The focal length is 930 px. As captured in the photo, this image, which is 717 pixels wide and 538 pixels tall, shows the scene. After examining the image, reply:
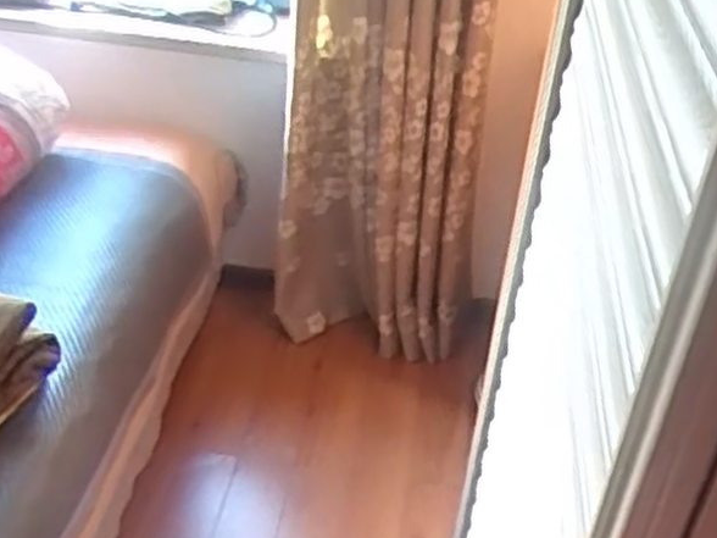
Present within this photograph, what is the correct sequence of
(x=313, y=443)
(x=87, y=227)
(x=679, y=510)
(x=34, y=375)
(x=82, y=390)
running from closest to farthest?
(x=679, y=510) → (x=34, y=375) → (x=82, y=390) → (x=87, y=227) → (x=313, y=443)

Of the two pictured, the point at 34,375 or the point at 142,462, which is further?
the point at 142,462

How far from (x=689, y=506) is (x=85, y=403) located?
4.171 feet

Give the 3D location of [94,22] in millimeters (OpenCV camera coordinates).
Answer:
(-627, -584, 2287)

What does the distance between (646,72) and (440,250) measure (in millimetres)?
1063

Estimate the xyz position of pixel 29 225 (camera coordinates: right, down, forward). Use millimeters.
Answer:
(-601, -79, 1744)

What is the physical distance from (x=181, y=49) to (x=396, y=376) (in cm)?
95.6

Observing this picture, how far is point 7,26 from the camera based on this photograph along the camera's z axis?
2.31m

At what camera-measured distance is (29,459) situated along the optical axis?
1.42m

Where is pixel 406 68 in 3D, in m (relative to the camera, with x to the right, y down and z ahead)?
(0.105, -0.426, 2.017)

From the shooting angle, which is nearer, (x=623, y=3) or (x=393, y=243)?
(x=623, y=3)

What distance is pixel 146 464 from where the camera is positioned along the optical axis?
191.1cm

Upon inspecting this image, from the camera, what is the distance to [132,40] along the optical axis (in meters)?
2.23

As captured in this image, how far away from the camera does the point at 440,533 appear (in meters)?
1.89

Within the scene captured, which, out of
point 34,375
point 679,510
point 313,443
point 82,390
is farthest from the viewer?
point 313,443

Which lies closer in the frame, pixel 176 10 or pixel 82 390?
pixel 82 390

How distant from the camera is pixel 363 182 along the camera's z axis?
7.273 ft

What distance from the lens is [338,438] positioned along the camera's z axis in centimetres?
218.8

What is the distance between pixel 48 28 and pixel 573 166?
59.02 inches

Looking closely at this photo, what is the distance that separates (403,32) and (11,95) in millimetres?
847

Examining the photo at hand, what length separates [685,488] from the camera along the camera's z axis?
477 mm

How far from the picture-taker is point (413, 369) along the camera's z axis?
2.34 meters

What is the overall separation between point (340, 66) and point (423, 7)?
1.008 ft
